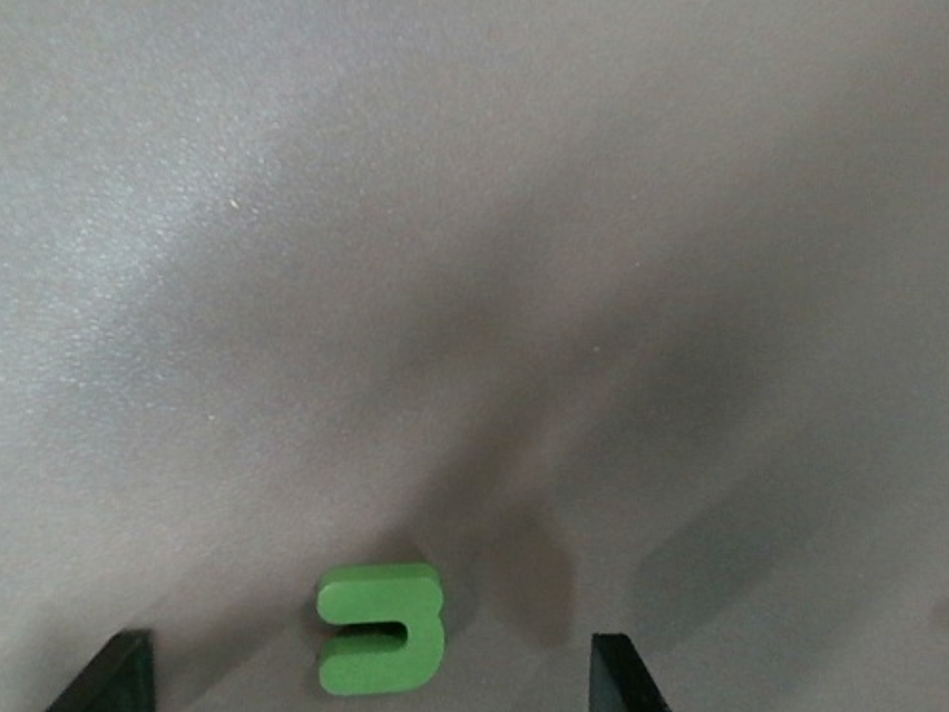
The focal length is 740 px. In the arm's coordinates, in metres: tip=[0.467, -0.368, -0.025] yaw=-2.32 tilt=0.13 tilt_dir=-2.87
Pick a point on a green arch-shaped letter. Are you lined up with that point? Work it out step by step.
Green arch-shaped letter: at (379, 628)
Going straight down, the gripper lands at: (374, 648)
Error right in the image: about 0.000 m
Error up in the image: about 0.011 m
Image right, in the arm's axes = (cos(yaw), sin(yaw)) = (cos(-2.32), sin(-2.32)) = (-0.681, -0.732)
Image up, in the arm's axes = (-sin(yaw), cos(yaw)) = (0.732, -0.681)
Move = error right * image right + error up * image up = 0.000 * (-0.681, -0.732) + 0.011 * (0.732, -0.681) = (0.008, -0.007) m
New position = tip + move = (0.467, -0.368) + (0.008, -0.007) = (0.475, -0.375) m
Length of the move = sqrt(0.008^2 + (-0.007)^2) = 0.011 m
Lined up (within 0.02 m)? 0.011 < 0.02, so yes
